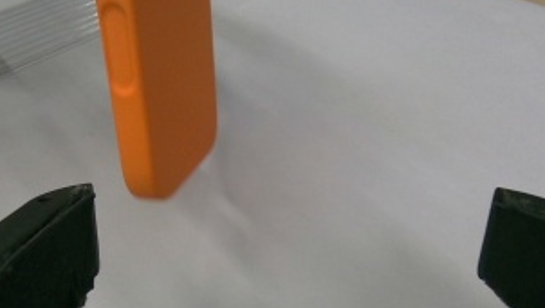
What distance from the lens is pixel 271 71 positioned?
0.891 ft

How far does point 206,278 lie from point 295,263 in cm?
4.0

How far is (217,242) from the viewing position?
0.18 metres

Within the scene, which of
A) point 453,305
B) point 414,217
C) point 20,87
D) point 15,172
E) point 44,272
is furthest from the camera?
point 20,87

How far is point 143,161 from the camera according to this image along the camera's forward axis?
0.396 feet

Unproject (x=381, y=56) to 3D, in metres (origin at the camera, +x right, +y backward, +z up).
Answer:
(0.075, -0.280, 0.068)

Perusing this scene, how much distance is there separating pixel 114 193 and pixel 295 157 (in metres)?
0.10

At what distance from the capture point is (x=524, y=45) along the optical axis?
0.946ft

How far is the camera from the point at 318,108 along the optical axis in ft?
0.80

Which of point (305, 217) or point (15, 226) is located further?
point (305, 217)

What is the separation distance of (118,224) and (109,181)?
0.03 m

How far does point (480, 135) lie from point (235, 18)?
0.20 metres

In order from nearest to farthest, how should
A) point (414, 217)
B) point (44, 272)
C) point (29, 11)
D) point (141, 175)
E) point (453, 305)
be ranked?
1. point (44, 272)
2. point (141, 175)
3. point (453, 305)
4. point (414, 217)
5. point (29, 11)

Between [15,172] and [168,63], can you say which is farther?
[15,172]

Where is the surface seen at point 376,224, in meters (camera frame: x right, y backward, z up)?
(0.049, -0.188, -0.033)

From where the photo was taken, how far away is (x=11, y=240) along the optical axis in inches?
2.43

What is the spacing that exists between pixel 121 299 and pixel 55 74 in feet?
0.61

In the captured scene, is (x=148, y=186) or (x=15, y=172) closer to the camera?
(x=148, y=186)

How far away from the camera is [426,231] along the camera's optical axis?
186 millimetres

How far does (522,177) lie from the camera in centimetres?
20.7

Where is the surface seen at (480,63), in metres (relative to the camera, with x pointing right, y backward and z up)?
(0.140, -0.275, 0.061)

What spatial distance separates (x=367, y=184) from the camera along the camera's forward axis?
0.20 m

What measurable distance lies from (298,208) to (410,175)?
62 mm
